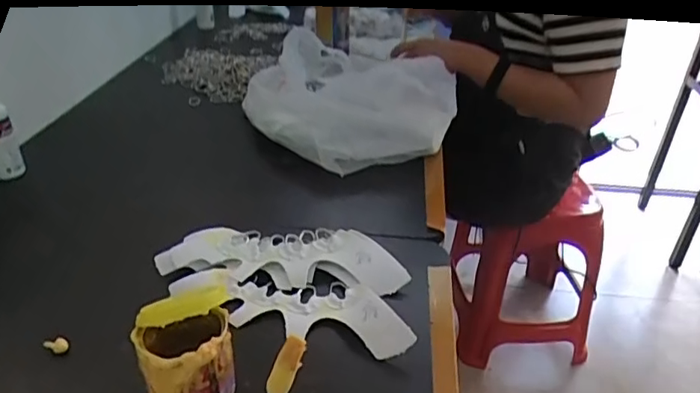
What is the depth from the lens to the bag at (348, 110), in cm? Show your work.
Opposite edges: (249, 82), (448, 128)
Physical size across the view: about 32.5 cm
Size in pixels = sqrt((448 - 249)^2 + (128 - 82)^2) = 204 px
Focal length: about 560 px
Distance from the camera = focal length * physical size / size in pixels = 560 * 32.5 / 204 = 89.2 cm
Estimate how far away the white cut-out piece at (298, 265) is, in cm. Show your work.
Opposite edges: (154, 260), (409, 273)
Physical size across the view: about 26.6 cm
Size in pixels = sqrt((409 - 154)^2 + (273 - 260)^2) = 255 px
Distance from the camera = focal length * physical size / size in pixels = 560 * 26.6 / 255 = 58.4 cm
